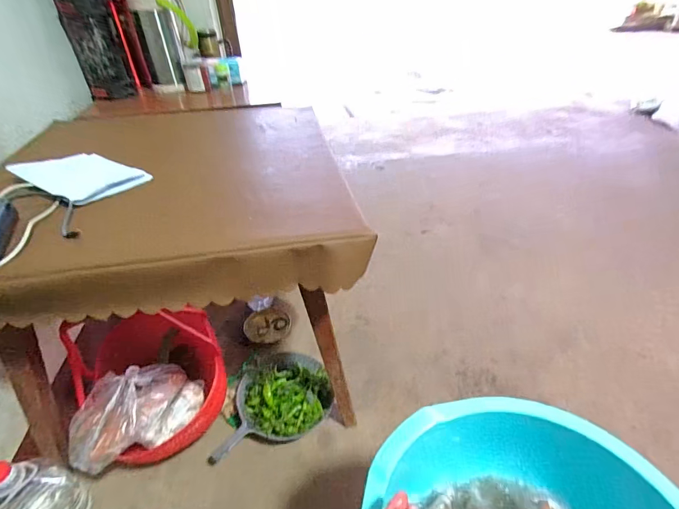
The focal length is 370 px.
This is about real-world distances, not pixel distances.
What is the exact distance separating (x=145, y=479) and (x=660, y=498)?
908 mm

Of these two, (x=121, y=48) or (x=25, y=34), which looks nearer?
(x=25, y=34)

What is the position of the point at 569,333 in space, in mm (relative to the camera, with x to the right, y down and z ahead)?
(696, 241, 1125)

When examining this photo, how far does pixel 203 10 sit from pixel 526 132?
1923 millimetres

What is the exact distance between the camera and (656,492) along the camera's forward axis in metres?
0.416

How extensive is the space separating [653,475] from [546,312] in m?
0.849

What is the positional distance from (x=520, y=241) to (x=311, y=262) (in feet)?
3.948

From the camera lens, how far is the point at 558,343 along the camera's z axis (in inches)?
43.26

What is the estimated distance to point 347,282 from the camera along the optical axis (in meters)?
0.587

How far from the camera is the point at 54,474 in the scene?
73.6 centimetres

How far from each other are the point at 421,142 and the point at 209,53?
139.0 centimetres

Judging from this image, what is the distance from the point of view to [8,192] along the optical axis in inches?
22.81

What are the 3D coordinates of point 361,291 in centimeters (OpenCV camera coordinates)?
(7.6, 13.1, 130.3)

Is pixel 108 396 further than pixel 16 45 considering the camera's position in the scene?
No

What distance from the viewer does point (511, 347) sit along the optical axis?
3.634 ft

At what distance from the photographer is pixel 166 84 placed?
1.237 metres

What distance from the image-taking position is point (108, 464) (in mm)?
735

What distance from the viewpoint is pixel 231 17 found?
157.9cm

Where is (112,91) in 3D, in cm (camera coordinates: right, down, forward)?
(-72.0, -51.5, 117.4)

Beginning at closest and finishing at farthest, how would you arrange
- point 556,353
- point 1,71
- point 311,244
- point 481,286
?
point 311,244 < point 1,71 < point 556,353 < point 481,286

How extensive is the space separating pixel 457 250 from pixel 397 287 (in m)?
0.356

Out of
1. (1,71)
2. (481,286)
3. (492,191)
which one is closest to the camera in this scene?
(1,71)

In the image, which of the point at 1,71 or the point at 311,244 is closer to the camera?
the point at 311,244
